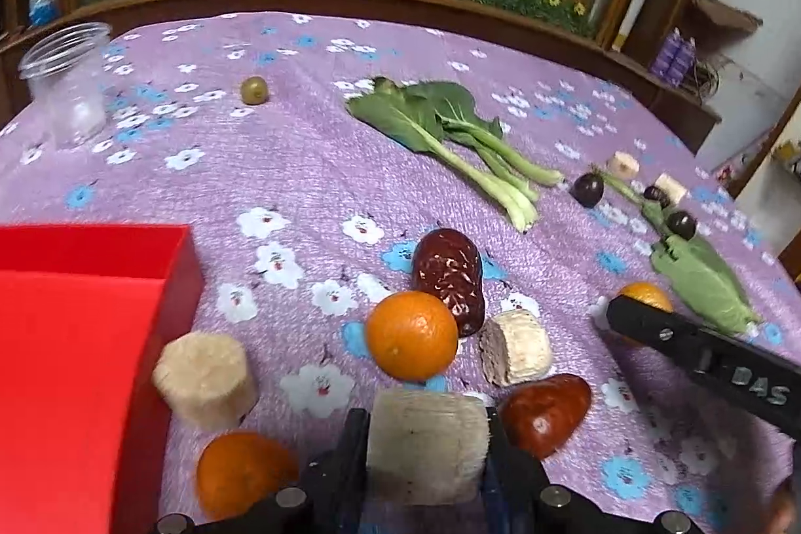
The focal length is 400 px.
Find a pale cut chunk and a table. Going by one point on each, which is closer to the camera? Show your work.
Pale cut chunk: at (426, 445), depth ≈ 10.0 cm
Table: at (293, 180), depth ≈ 21.6 cm
Comparison: 10.0 < 21.6
Closer to the camera: pale cut chunk
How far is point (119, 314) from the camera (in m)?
0.140
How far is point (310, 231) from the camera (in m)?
0.194
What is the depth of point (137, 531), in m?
0.085
